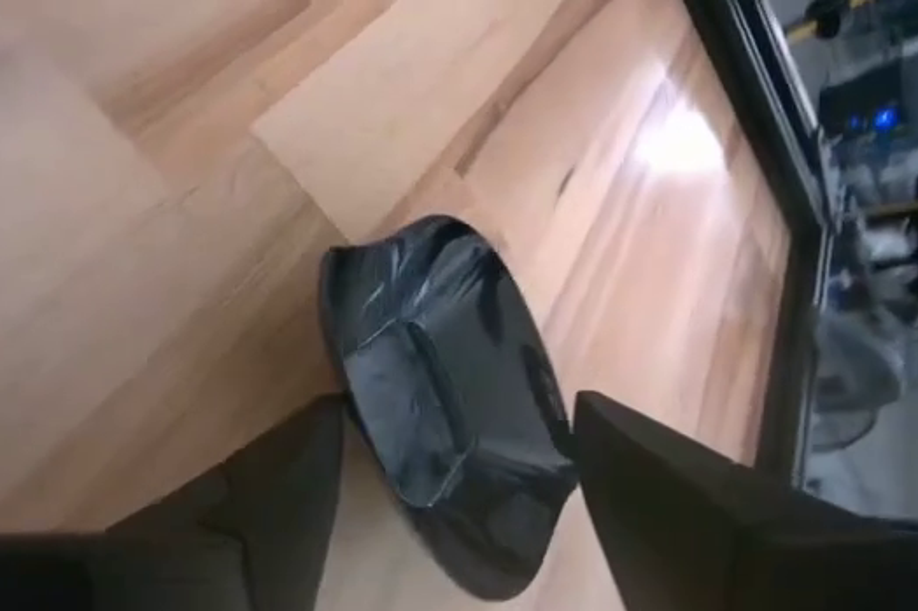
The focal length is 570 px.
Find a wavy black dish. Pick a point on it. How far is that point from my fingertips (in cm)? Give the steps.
Where the fingertips would meet: pixel (463, 416), depth ~ 10.9 cm
Wavy black dish: pixel (431, 333), depth ~ 12.2 cm
Forward = object depth - fingertip depth = 12.2 - 10.9 = 1.3 cm
Right of the fingertips ~ -0.6 cm
Down from the fingertips ~ -1.5 cm
Total distance = sqrt(forward**2 + right**2 + down**2) = sqrt(1.3**2 + (-0.6)**2 + (-1.5)**2) = 2.1 cm
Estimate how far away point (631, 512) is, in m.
0.084
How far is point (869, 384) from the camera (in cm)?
36.2
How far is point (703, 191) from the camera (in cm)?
32.1
